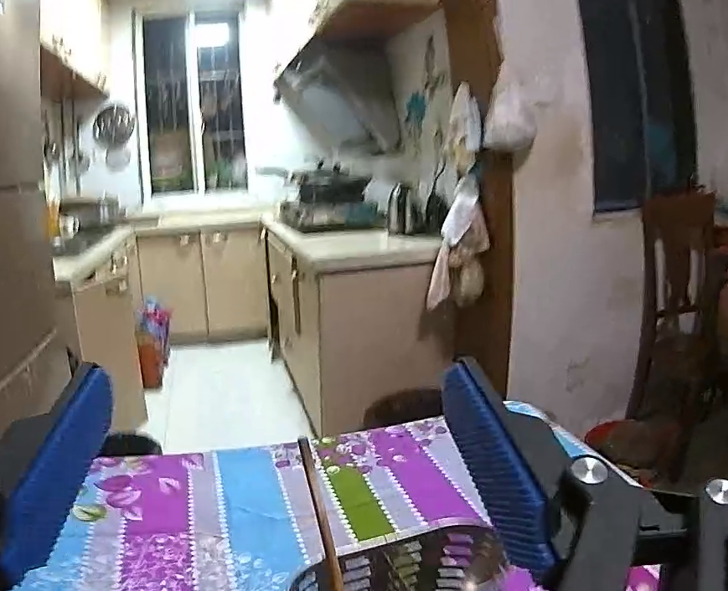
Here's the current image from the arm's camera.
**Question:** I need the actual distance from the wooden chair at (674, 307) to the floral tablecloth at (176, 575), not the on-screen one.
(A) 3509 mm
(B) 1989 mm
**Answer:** (B) 1989 mm

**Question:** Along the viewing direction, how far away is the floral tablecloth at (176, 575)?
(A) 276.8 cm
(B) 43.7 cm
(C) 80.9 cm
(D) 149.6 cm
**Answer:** (B) 43.7 cm

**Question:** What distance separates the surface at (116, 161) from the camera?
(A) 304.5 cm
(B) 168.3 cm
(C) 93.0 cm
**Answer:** (A) 304.5 cm

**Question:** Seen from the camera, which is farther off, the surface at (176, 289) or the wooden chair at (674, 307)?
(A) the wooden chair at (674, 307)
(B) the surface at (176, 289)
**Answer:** (B) the surface at (176, 289)

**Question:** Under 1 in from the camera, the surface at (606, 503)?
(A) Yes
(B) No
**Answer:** (B) No

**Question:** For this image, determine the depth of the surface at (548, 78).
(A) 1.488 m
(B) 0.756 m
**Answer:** (A) 1.488 m

